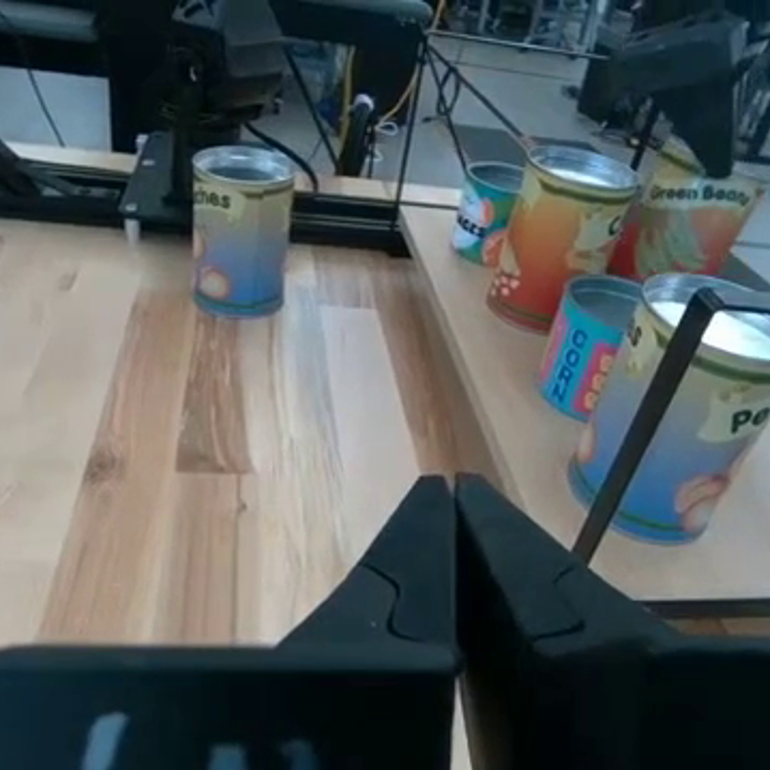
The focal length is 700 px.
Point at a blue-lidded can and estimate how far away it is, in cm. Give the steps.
Position in the image: (601, 299)
Endpoints: (555, 408), (608, 277)
Size in the image = √((608 − 555)² + (408 − 277)²) = 141 px
Real size ≈ 8.1 cm
Distance = focal length × real size ÷ size in the image = 700 × 8.1 ÷ 141 = 40.2 cm
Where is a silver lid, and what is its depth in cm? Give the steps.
Position in the image: (575, 164)
Endpoints: (533, 150), (635, 184)
Size in the image = √((635 − 533)² + (184 − 150)²) = 108 px
Real size ≈ 6.3 cm
Distance = focal length × real size ÷ size in the image = 700 × 6.3 ÷ 108 = 40.8 cm
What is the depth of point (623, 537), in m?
0.308
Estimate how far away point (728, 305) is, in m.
0.194
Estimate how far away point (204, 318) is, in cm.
48.6
